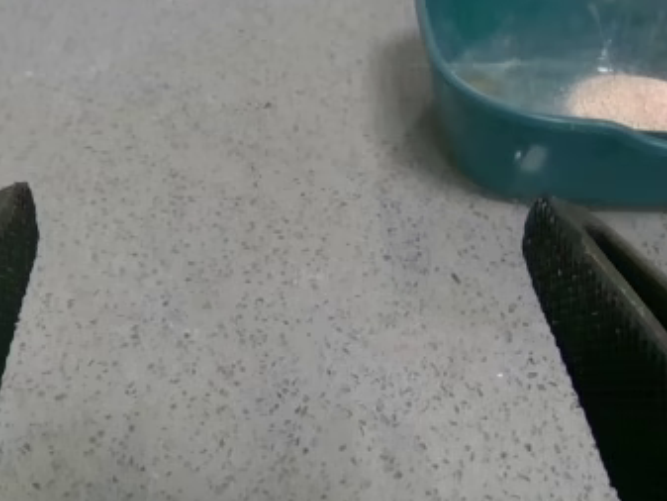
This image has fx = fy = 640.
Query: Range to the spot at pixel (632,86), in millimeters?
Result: I'd estimate 476 millimeters.
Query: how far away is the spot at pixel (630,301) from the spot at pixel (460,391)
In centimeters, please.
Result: 22 centimeters
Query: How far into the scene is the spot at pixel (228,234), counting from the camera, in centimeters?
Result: Around 36 centimeters.
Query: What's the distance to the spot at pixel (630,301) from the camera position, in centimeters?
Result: Approximately 10 centimeters.
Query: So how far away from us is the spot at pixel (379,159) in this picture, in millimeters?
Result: 423 millimeters from the camera.
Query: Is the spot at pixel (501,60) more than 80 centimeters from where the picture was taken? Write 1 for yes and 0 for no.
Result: 0
